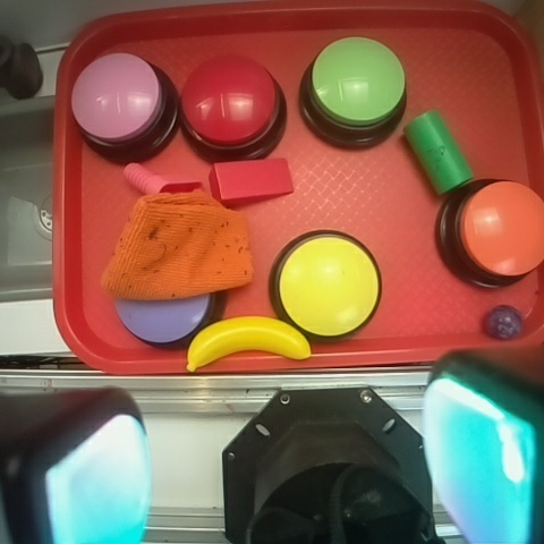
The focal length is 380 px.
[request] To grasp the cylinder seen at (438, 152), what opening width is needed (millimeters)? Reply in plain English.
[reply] To grasp the cylinder seen at (438, 152), the gripper must open about 30 mm.
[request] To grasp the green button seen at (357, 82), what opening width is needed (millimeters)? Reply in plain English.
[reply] To grasp the green button seen at (357, 82), the gripper must open about 71 mm.
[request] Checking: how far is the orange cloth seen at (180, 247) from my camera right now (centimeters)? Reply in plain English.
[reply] The orange cloth seen at (180, 247) appears at a camera distance of 23.7 cm.
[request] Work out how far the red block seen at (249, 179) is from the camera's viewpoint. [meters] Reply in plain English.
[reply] The distance between the lens and the red block seen at (249, 179) is 0.291 m.
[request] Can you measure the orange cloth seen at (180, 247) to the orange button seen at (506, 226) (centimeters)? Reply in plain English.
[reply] Taking depth into account, the orange cloth seen at (180, 247) and the orange button seen at (506, 226) are 23.0 cm apart.
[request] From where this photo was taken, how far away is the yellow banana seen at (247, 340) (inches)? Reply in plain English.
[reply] The yellow banana seen at (247, 340) has a depth from the camera of 11.0 in.
